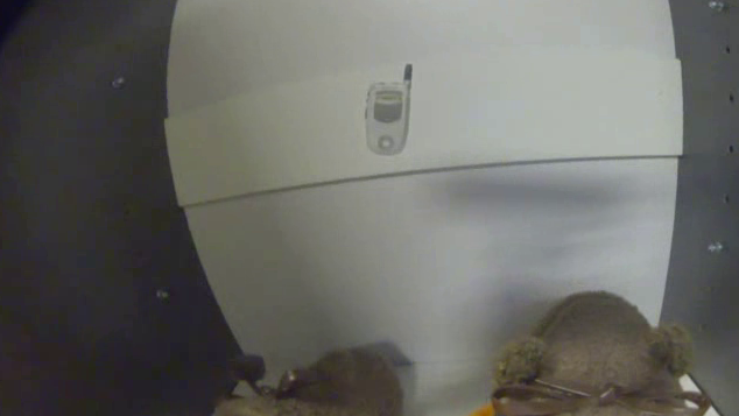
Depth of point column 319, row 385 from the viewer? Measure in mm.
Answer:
about 171 mm
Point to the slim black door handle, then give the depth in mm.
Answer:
No slim black door handle in view, so I can't say.
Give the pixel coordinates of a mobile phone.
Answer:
column 388, row 118
